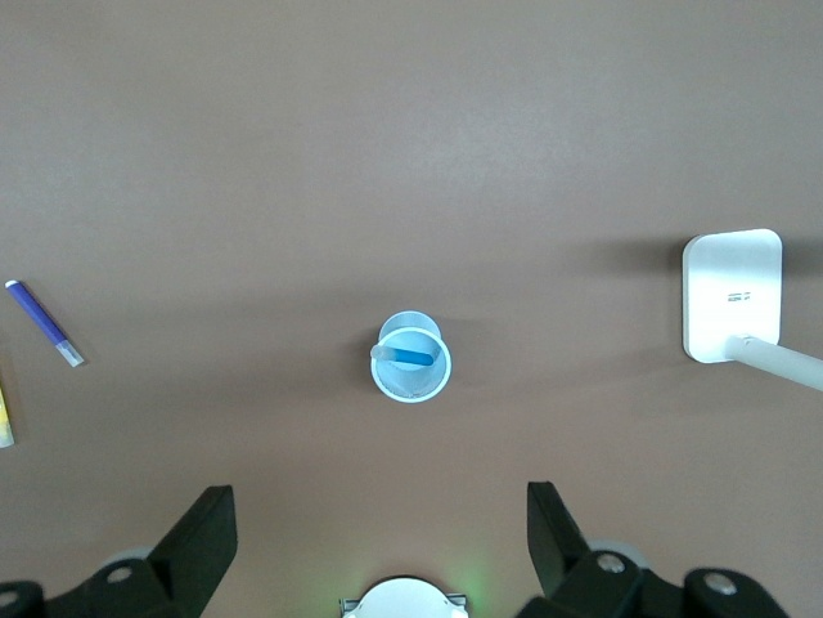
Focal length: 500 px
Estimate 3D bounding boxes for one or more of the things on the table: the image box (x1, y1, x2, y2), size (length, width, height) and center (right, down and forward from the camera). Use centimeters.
1. light blue plastic cup: [370, 310, 451, 403], [9.4, 8.7, 9.5], [0.1, 5.5, 61.4] cm

